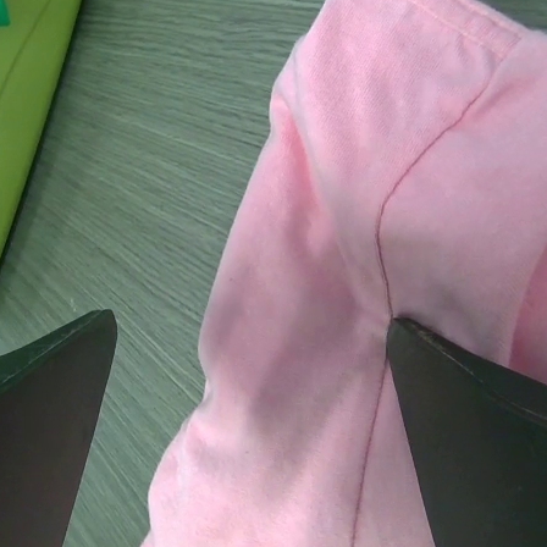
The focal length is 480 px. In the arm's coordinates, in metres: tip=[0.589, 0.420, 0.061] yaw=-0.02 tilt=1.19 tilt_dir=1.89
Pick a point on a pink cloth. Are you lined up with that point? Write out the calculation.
Pink cloth: at (449, 178)
Going straight down, the gripper lands at: (267, 326)
Offset right in the image ~ 0.060 m
Offset up in the image ~ 0.037 m
Image right, in the arm's axes = (cos(yaw), sin(yaw)) = (cos(-0.02), sin(-0.02)) = (1.000, -0.020)
Image up, in the arm's axes = (-sin(yaw), cos(yaw)) = (0.020, 1.000)
Move = offset right * image right + offset up * image up = 0.060 * (1.000, -0.020) + 0.037 * (0.020, 1.000) = (0.061, 0.036) m
Target = tip + move = (0.589, 0.420) + (0.061, 0.036) = (0.650, 0.456) m
Distance to move = sqrt(0.061**2 + 0.036**2) = 0.071 m
Lined up (within 0.02 m)? 0.071 >= 0.02, so no
